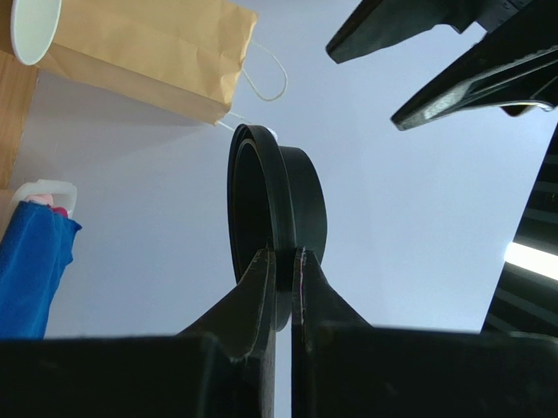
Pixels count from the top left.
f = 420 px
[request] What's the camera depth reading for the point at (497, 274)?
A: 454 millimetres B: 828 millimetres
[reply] B: 828 millimetres
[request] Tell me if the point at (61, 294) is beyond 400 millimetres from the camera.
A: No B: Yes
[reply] B: Yes
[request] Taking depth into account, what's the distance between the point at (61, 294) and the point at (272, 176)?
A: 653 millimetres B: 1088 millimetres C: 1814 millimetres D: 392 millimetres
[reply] A: 653 millimetres
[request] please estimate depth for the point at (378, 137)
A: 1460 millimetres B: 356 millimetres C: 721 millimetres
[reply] C: 721 millimetres
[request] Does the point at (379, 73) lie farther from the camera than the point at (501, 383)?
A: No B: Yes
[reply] B: Yes
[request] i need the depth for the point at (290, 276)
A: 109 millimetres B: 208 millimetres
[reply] A: 109 millimetres
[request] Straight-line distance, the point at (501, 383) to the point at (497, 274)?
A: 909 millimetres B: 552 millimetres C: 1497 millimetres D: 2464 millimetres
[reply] A: 909 millimetres
